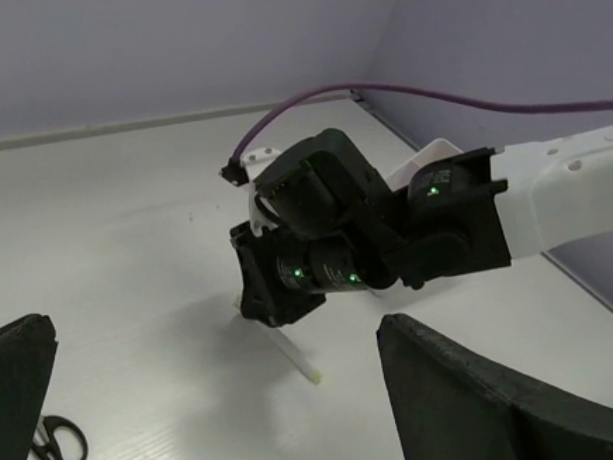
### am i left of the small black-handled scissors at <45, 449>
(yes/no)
No.

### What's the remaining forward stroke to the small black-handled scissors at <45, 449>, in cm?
7.6

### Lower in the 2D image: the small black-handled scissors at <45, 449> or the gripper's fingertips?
The small black-handled scissors at <45, 449>.

